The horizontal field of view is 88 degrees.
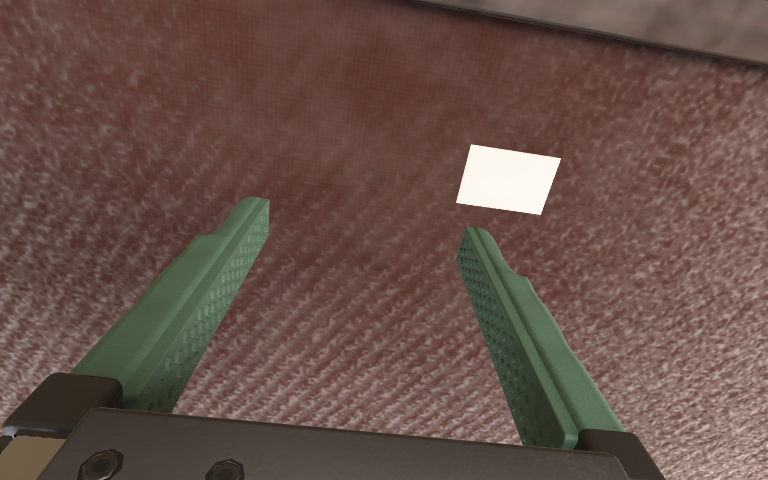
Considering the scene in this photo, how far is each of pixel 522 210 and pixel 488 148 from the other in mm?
51

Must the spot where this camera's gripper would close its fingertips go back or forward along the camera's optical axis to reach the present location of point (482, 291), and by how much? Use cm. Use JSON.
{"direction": "back", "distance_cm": 3.3}

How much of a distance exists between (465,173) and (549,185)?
0.188 feet

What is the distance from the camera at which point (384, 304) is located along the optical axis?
12.10 inches

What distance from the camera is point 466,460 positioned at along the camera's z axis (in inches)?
2.31

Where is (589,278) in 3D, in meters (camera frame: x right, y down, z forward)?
(0.155, 0.029, 0.300)

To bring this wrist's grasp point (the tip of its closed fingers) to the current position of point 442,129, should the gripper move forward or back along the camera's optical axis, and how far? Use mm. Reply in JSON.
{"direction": "forward", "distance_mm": 80}

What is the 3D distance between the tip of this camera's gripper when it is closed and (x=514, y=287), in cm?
6.7

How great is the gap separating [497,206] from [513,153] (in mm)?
37

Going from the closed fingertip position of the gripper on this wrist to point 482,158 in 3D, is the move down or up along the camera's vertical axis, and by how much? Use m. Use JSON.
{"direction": "up", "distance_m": 0.048}

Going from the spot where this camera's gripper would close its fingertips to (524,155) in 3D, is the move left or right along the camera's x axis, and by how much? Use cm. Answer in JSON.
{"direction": "right", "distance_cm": 9.7}

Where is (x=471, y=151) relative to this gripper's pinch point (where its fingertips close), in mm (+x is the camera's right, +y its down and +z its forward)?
(63, -52, 85)

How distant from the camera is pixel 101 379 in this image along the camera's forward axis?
7.0cm

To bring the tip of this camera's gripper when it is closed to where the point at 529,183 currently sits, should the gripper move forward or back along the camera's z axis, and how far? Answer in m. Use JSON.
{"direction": "forward", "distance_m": 0.096}

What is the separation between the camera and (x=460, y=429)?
374 millimetres

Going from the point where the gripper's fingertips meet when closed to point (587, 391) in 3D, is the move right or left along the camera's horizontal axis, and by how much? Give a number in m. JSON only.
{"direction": "right", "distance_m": 0.053}

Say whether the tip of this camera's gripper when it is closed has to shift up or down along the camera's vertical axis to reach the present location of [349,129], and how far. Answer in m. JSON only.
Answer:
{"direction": "up", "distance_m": 0.064}

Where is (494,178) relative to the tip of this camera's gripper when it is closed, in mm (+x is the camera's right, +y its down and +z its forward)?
(80, -37, 94)

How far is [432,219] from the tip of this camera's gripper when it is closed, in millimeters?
115

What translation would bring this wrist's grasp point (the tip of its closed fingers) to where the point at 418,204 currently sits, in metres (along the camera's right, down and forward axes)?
(0.031, -0.020, 0.102)
